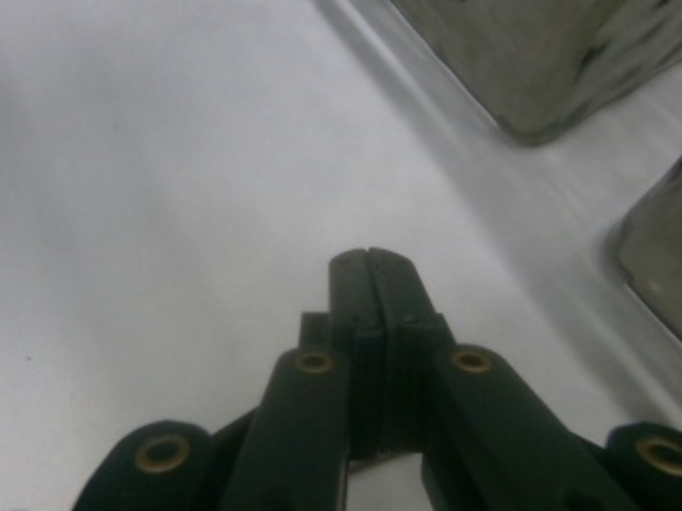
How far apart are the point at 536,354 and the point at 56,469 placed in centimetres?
14.4

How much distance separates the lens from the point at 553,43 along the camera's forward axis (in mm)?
105

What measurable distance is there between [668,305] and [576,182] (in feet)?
0.14

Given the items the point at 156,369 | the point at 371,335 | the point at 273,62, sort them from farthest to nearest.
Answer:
1. the point at 273,62
2. the point at 156,369
3. the point at 371,335

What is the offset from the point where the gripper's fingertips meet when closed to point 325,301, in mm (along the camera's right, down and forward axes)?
(-10, 7, 27)

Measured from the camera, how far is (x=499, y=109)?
0.469ft

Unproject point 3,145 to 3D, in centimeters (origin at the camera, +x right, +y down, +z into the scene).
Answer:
(-13.4, -4.4, 17.8)

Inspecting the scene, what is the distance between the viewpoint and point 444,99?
15.5cm

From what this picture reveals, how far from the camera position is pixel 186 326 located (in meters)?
0.14

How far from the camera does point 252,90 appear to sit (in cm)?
16.8

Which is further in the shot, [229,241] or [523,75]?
[229,241]

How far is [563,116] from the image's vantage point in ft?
0.44

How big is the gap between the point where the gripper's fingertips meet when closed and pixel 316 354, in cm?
4.6

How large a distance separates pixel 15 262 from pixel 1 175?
0.04m

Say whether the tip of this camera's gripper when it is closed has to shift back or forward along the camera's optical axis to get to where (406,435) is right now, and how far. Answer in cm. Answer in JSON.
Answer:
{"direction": "back", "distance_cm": 4.0}

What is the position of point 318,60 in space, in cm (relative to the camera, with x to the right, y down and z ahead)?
(-0.8, -7.1, 16.8)

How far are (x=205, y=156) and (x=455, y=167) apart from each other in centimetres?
8.5

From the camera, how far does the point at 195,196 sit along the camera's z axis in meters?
0.16

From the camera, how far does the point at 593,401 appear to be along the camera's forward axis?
121mm

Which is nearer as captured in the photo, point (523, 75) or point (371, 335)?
point (371, 335)

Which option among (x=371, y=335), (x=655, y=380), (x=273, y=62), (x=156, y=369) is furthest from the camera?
(x=273, y=62)

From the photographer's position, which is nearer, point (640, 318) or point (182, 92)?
point (640, 318)

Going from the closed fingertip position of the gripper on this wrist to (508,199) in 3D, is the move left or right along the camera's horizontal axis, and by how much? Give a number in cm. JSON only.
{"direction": "right", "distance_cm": 4.5}

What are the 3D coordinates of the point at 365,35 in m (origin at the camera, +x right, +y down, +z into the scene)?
(0.009, -0.080, 0.168)

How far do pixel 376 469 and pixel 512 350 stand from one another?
0.05 meters

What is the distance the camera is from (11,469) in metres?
0.14

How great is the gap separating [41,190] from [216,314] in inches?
3.47
